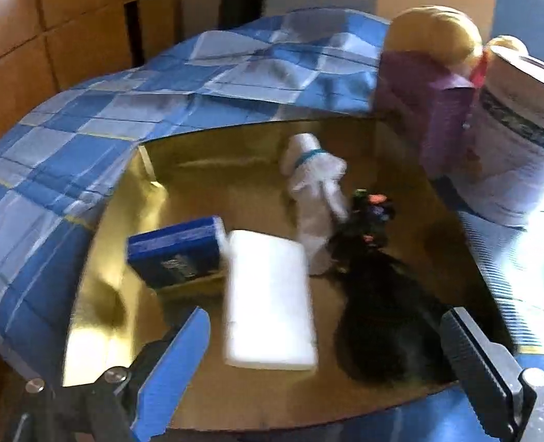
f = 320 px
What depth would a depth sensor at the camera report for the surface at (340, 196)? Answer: Looks like 26.5 cm.
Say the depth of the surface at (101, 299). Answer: 21.8 cm or so.
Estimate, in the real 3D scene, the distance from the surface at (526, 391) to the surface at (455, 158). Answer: Just about 30.7 cm.
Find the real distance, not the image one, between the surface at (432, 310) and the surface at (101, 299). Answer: Roughly 23.6 cm in a straight line.
